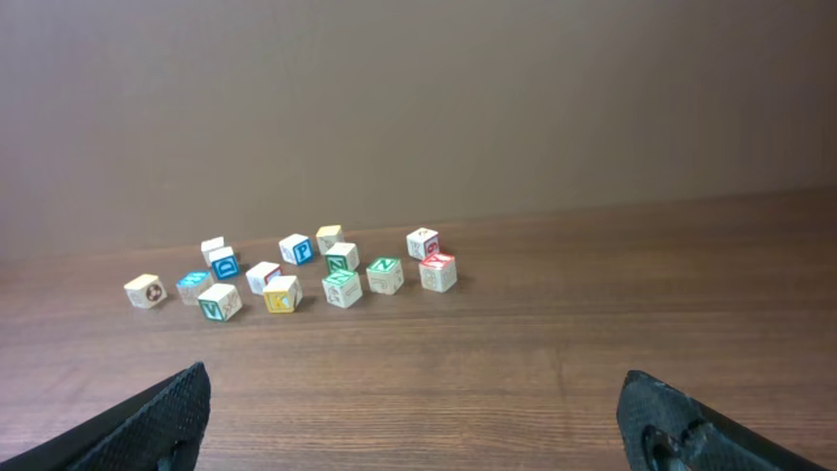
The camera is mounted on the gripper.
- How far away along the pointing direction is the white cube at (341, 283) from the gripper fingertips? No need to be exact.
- Approximately 13in.
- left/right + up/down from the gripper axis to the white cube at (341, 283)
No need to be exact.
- 3in to the left, 7in down.
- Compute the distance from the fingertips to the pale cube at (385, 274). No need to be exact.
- Approximately 15in.
